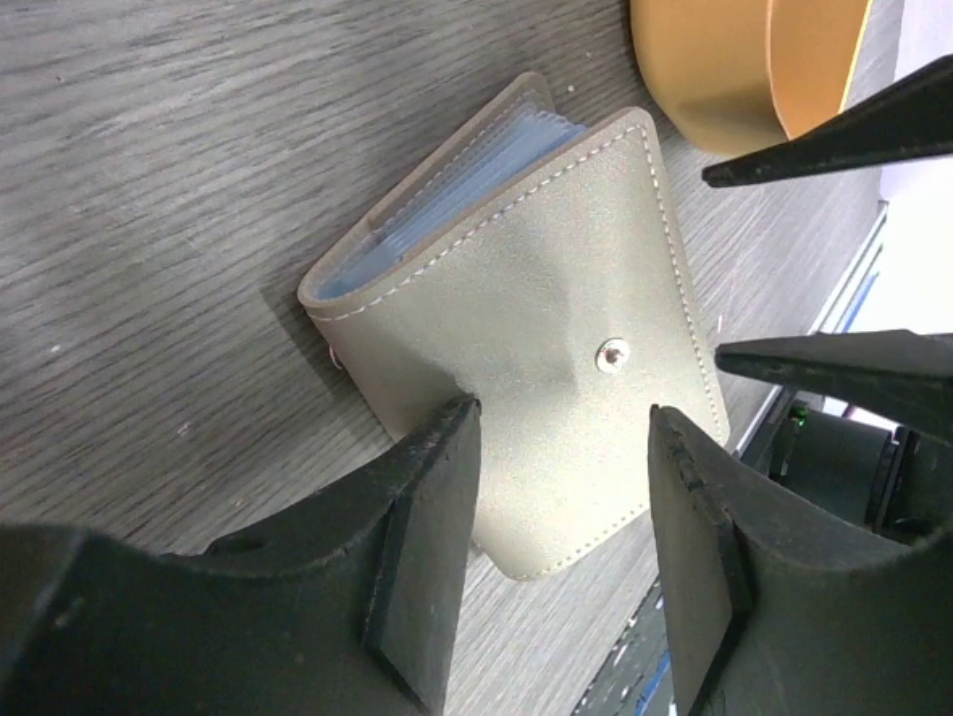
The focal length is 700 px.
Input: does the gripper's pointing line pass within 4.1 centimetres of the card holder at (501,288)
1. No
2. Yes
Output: 2.
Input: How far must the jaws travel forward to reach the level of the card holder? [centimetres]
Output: 1.2 centimetres
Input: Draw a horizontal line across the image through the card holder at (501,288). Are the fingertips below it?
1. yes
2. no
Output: 1.
